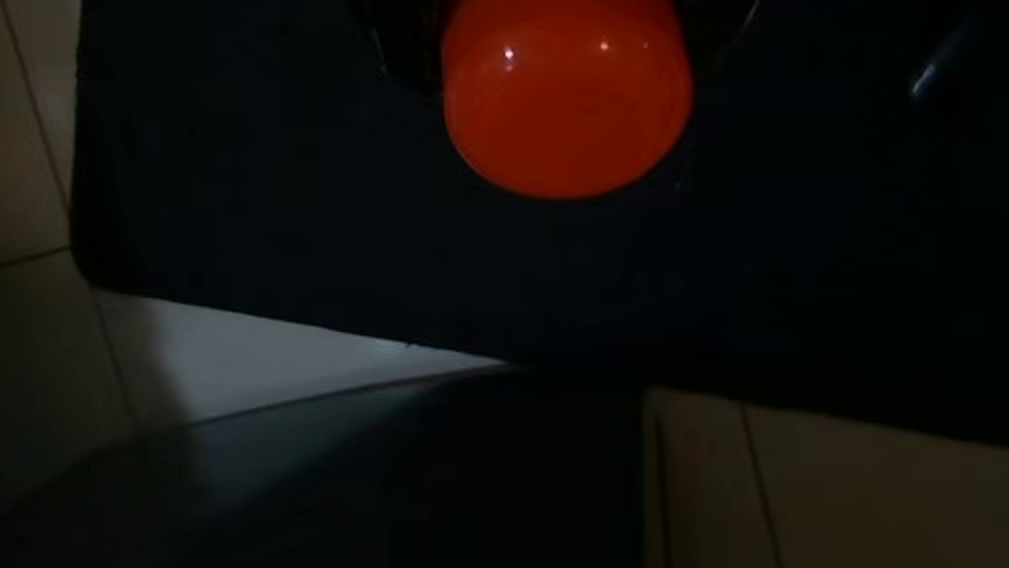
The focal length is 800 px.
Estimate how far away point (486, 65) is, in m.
0.071
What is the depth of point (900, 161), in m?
0.627
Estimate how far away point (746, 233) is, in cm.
65.8
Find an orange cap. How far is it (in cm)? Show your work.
Location: (562, 47)
Endpoints: (452, 4), (672, 4)
Size in pixels = 672 − 452 = 220 px
Real size ≈ 2.0 cm
Distance = focal length × real size / size in pixels = 800 × 2.0 / 220 = 7.3 cm
